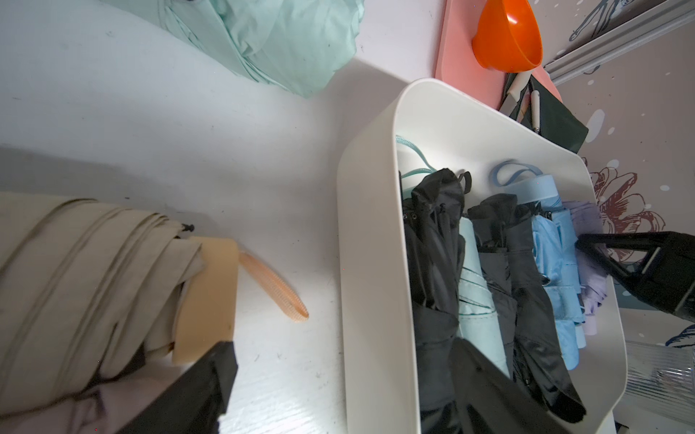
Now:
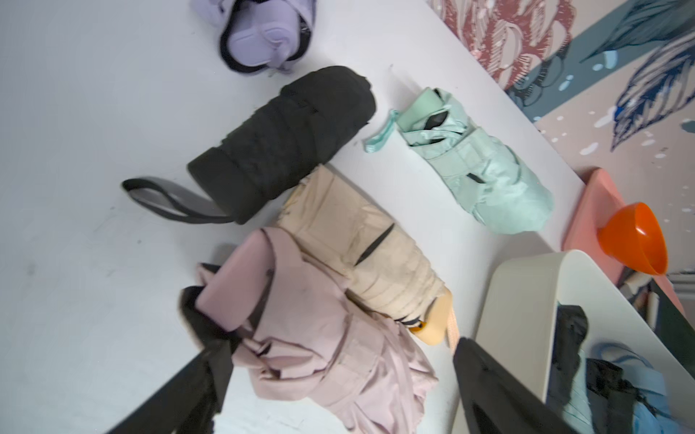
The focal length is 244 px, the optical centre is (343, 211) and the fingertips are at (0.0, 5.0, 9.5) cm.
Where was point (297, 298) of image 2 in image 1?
out of view
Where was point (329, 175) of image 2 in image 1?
out of view
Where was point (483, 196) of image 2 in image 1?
[233, 31]
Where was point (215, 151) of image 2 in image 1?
out of view
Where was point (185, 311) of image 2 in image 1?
out of view
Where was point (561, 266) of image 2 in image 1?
[396, 115]
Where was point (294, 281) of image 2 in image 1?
out of view
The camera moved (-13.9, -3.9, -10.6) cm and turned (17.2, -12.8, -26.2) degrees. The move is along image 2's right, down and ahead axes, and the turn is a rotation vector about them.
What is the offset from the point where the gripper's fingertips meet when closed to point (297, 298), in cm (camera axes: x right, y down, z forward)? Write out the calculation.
In image 1: out of view, so can't triangulate
Estimated depth ≈ 13.5 cm
Right of the camera ≈ -2.5 cm
Down from the camera ≈ 4.5 cm
Offset = (right, down, depth) - fingertips = (-2.5, 4.5, 13.5) - (0.0, 5.0, 9.5) = (-2.5, -0.5, 4.0) cm
Between the fingers? no
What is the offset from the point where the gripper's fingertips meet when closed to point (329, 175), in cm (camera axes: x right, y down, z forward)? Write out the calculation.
In image 1: out of view, so can't triangulate
Estimated depth ≈ 18.6 cm
Right of the camera ≈ -1.0 cm
Down from the camera ≈ -2.6 cm
Offset = (right, down, depth) - fingertips = (-1.0, -2.6, 18.6) - (0.0, 5.0, 9.5) = (-1.0, -7.6, 9.1) cm
Between the fingers? no
